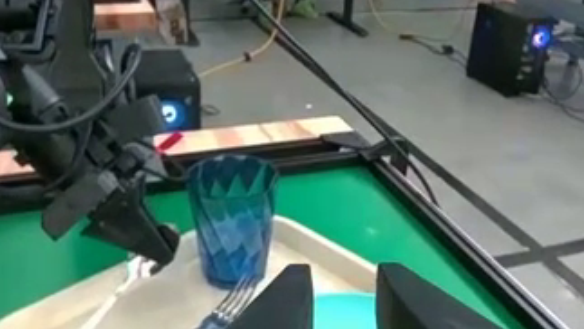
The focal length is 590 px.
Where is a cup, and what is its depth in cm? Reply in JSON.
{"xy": [228, 179], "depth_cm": 59.4}
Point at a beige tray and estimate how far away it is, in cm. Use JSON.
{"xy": [165, 306], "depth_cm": 56.6}
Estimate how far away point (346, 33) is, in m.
4.86
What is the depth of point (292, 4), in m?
4.97
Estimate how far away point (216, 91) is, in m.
3.49
